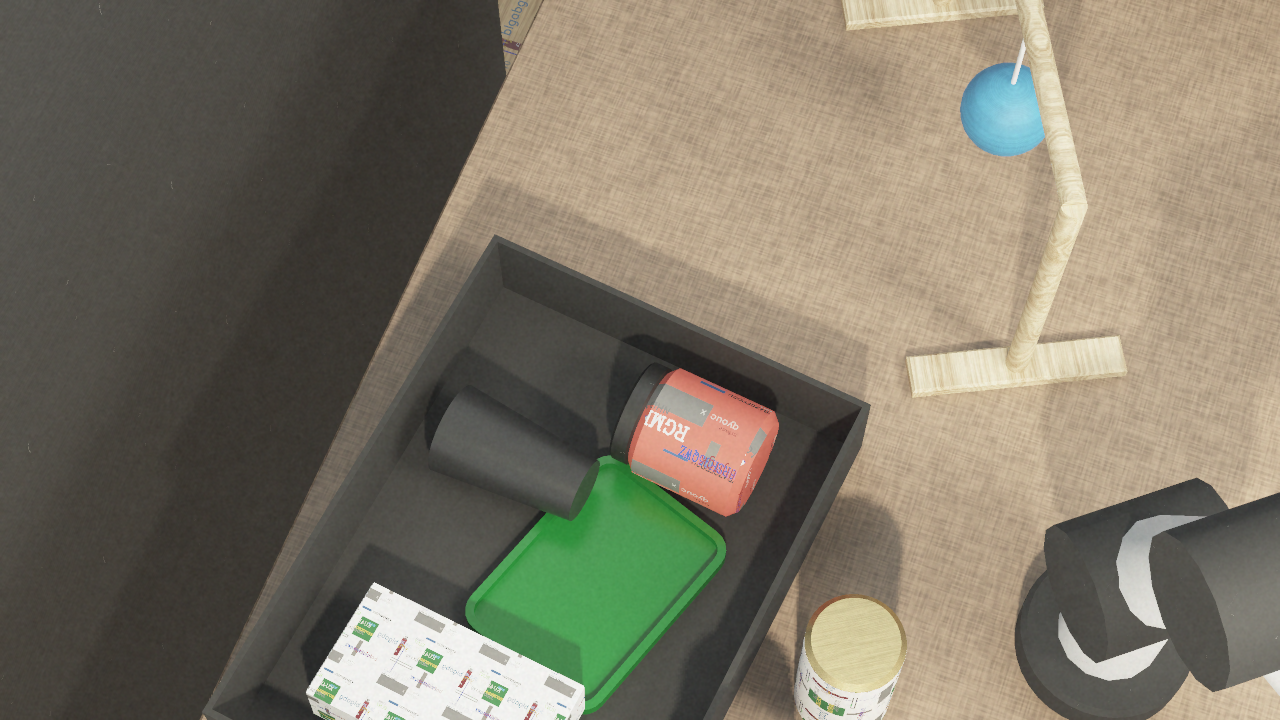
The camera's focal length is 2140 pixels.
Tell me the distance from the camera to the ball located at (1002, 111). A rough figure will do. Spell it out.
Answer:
one hundred fifty centimetres
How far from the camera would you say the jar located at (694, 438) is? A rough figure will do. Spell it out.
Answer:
one hundred forty-eight centimetres
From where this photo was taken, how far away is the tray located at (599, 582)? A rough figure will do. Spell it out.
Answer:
one hundred fifty-one centimetres
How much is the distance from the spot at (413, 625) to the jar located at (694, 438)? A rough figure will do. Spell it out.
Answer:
twenty-three centimetres
